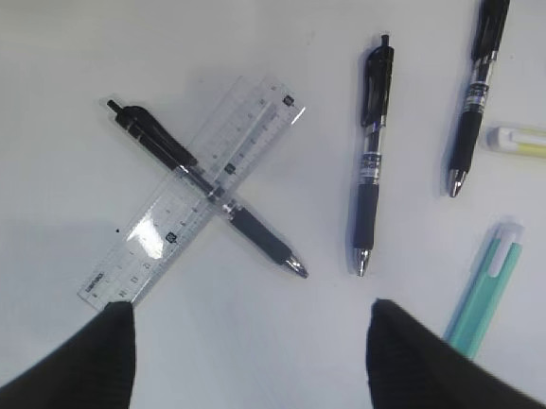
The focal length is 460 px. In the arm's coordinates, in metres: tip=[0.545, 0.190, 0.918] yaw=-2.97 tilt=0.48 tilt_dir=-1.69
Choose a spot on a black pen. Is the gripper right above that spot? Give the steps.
Black pen: pixel (378, 65)
Spot straight below the gripper: (211, 290)
Offset right in the picture ≈ 0.098 m
Offset up in the picture ≈ 0.133 m
Picture right, in the arm's axes = (cos(yaw), sin(yaw)) = (cos(-2.97), sin(-2.97)) = (-0.985, -0.171)
Picture up, in the arm's axes = (-sin(yaw), cos(yaw)) = (0.171, -0.985)
Move = offset right × picture right + offset up × picture up = 0.098 × (-0.985, -0.171) + 0.133 × (0.171, -0.985) = (-0.074, -0.148) m
Goal = tip + move = (0.545, 0.190) + (-0.074, -0.148) = (0.471, 0.042) m
Distance to move = √((-0.074)² + (-0.148)²) = 0.165 m
Lined up (within 0.02 m)? 0.165 ≥ 0.02, so no
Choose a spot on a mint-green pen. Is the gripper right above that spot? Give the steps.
Mint-green pen: pixel (465, 335)
Spot straight below the gripper: (211, 290)
Offset right in the picture ≈ 0.149 m
Offset up in the picture ≈ -0.027 m
Picture right, in the arm's axes = (cos(yaw), sin(yaw)) = (cos(-2.97), sin(-2.97)) = (-0.985, -0.171)
Picture up, in the arm's axes = (-sin(yaw), cos(yaw)) = (0.171, -0.985)
Move = offset right × picture right + offset up × picture up = 0.149 × (-0.985, -0.171) + (-0.027) × (0.171, -0.985) = (-0.151, 0.001) m
Goal = tip + move = (0.545, 0.190) + (-0.151, 0.001) = (0.394, 0.191) m
Distance to move = √((-0.151)² + 0.001²) = 0.151 m
Lined up (within 0.02 m)? 0.151 ≥ 0.02, so no
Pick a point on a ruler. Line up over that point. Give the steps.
Ruler: pixel (253, 115)
Spot straight below the gripper: (211, 290)
Offset right in the picture ≈ 0.023 m
Offset up in the picture ≈ 0.101 m
Picture right, in the arm's axes = (cos(yaw), sin(yaw)) = (cos(-2.97), sin(-2.97)) = (-0.985, -0.171)
Picture up, in the arm's axes = (-sin(yaw), cos(yaw)) = (0.171, -0.985)
Move = offset right × picture right + offset up × picture up = 0.023 × (-0.985, -0.171) + 0.101 × (0.171, -0.985) = (-0.005, -0.103) m
Goal = tip + move = (0.545, 0.190) + (-0.005, -0.103) = (0.540, 0.087) m
Distance to move = √((-0.005)² + (-0.103)²) = 0.103 m
Lined up before the move (within 0.02 m)? 0.103 ≥ 0.02, so no
